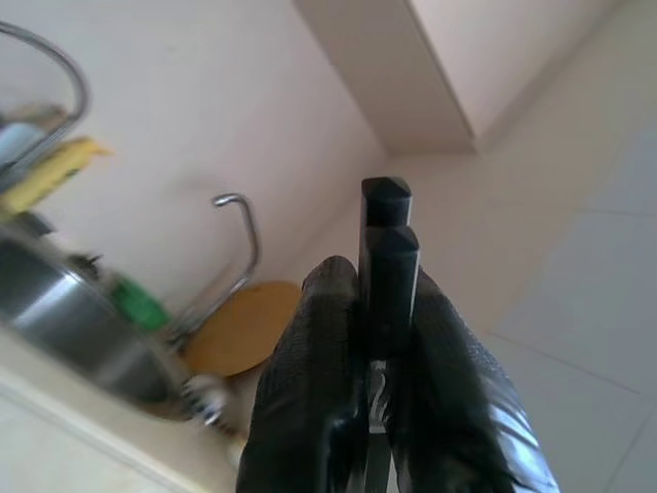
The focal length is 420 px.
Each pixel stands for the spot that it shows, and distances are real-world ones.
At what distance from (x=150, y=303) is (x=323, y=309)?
34.67 inches

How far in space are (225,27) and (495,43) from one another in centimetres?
58.8

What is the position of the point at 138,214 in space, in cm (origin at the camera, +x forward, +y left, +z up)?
(88.2, 40.6, 5.9)

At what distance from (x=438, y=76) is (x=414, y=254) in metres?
0.880

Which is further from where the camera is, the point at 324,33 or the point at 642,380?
the point at 324,33

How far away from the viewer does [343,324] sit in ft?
0.218

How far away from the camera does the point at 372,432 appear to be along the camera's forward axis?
0.075 metres

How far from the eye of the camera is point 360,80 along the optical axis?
3.336ft

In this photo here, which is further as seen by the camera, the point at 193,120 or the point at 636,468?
the point at 193,120

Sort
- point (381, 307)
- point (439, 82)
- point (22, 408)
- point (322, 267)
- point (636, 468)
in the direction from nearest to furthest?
point (381, 307) < point (322, 267) < point (22, 408) < point (636, 468) < point (439, 82)

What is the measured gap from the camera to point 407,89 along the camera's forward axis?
937 millimetres

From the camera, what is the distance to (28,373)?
1.104 ft

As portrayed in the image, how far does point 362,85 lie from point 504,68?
32.5 cm

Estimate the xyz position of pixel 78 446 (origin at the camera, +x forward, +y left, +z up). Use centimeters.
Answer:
(36.1, 21.9, -17.9)

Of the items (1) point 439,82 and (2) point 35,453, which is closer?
(2) point 35,453

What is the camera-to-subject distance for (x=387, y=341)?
6.7 centimetres

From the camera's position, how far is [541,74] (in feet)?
3.205

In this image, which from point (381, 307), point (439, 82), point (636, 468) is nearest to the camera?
point (381, 307)

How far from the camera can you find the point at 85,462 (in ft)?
1.199

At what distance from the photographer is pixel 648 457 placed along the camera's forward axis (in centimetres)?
43.2

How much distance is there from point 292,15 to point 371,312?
41.75 inches

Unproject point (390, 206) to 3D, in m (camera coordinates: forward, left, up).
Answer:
(0.069, -0.010, 0.006)

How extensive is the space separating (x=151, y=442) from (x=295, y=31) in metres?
0.907
